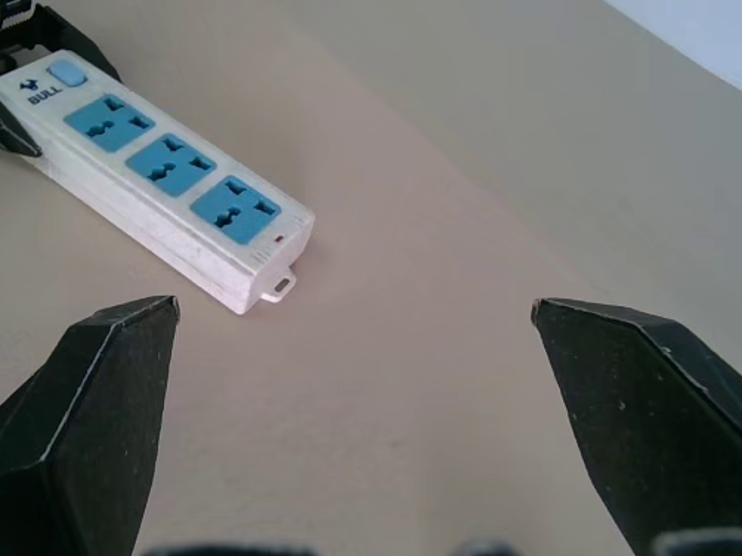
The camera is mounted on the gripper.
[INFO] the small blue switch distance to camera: 30 centimetres
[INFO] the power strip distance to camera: 28 centimetres
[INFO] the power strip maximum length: 18 centimetres
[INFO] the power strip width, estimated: 6 centimetres
